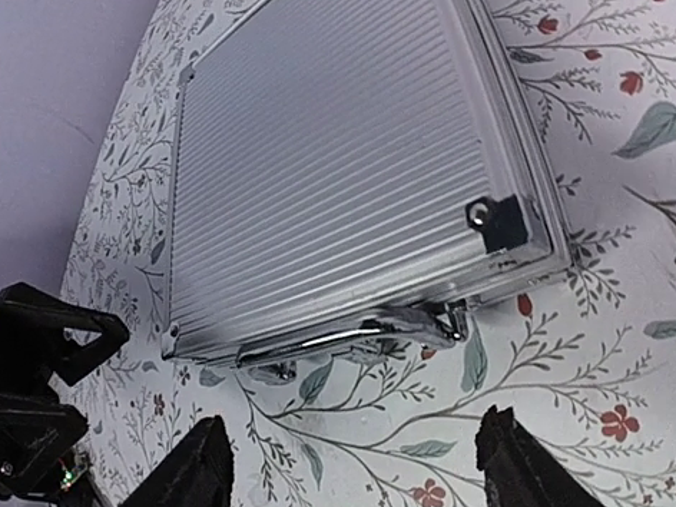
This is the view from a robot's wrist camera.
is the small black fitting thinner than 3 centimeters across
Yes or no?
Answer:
yes
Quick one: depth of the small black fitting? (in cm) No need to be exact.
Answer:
Looks like 14 centimeters.
